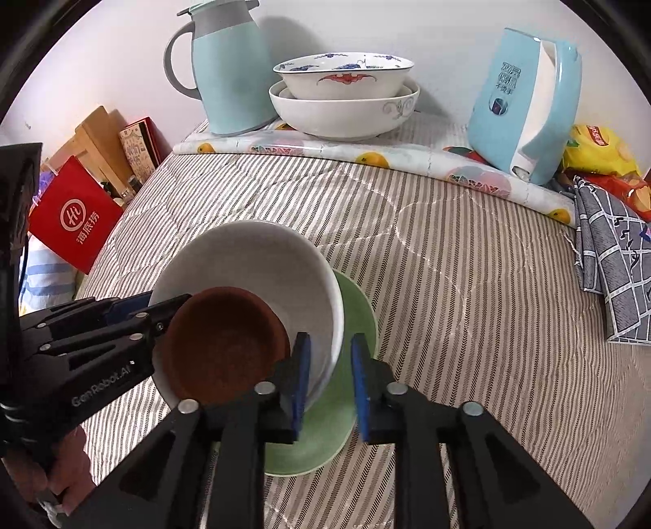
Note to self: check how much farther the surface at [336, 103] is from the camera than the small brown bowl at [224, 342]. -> about 7.6 cm
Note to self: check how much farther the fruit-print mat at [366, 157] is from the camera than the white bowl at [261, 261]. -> about 10.4 cm
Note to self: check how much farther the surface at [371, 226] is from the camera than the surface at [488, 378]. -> about 7.2 cm
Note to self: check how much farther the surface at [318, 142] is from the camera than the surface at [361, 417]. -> about 19.3 cm
